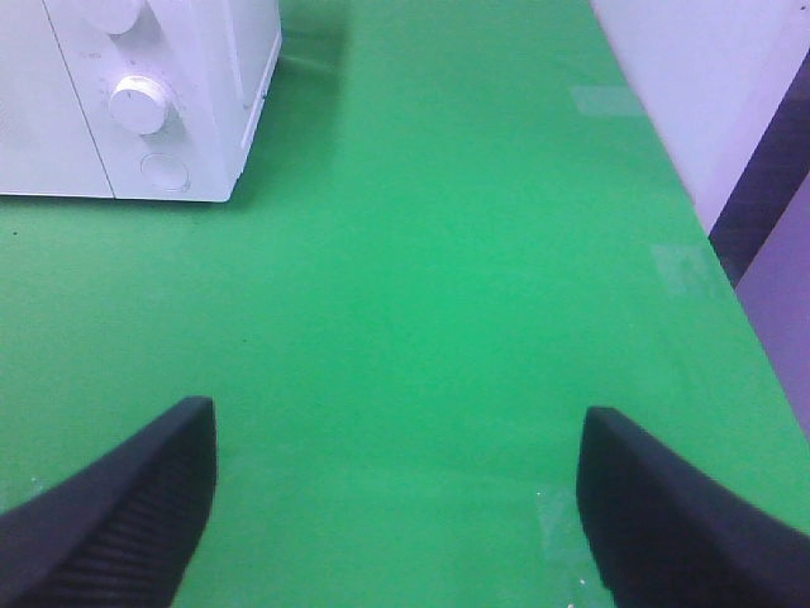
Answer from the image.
Q1. how far r the fingers from the white microwave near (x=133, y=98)
Report lengths in cm.
A1. 38.6

